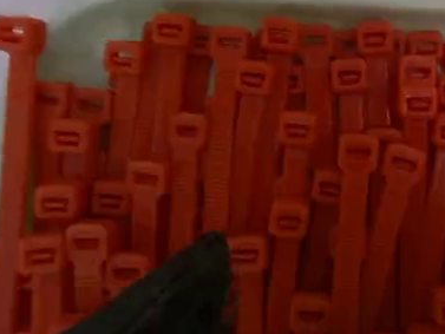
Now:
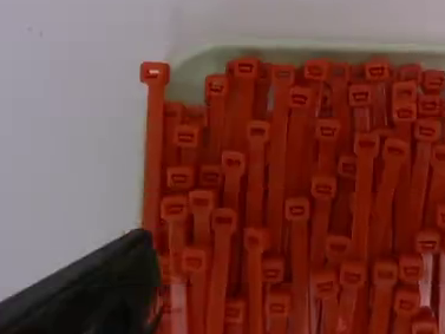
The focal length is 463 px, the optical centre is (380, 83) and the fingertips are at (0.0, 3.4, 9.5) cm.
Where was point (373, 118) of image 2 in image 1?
[368, 111]
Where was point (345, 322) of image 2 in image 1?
out of view
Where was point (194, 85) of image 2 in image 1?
[91, 57]
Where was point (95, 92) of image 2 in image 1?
out of view
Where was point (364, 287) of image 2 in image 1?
out of view
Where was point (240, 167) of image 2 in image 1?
[156, 185]
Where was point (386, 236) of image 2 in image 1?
[387, 298]
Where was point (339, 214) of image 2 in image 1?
[313, 261]
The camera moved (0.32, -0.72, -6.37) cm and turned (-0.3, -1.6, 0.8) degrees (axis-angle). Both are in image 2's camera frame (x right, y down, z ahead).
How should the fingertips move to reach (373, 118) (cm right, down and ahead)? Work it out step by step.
Same point in image 1: (368, 111)
Lens distortion: small
Without the rotation = (368, 111) rotated by (0.3, 1.6, -0.8) degrees = (381, 109)
Disparity in y = 109 - 118 = -9 px, too small to triangulate
Estimated depth ≈ 18.1 cm
Right of the camera = (x - centre x) · depth / focal length = (373 - 380) · 18.1 / 463 = -0.3 cm
Down from the camera = (y - centre y) · depth / focal length = (118 - 83) · 18.1 / 463 = 1.4 cm
Offset = (right, down, depth) - fingertips = (-0.3, 1.4, 18.1) - (0.0, 3.4, 9.5) = (-0.3, -2.0, 8.6) cm
Between the fingers? no
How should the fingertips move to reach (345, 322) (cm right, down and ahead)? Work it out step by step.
Same point in image 1: out of view, so can't triangulate
Estimated depth ≈ 16.9 cm
Right of the camera = (x - centre x) · depth / focal length = (345 - 380) · 16.9 / 463 = -1.3 cm
Down from the camera = (y - centre y) · depth / focal length = (322 - 83) · 16.9 / 463 = 8.7 cm
Offset = (right, down, depth) - fingertips = (-1.3, 8.7, 16.9) - (0.0, 3.4, 9.5) = (-1.3, 5.3, 7.4) cm
Between the fingers? no
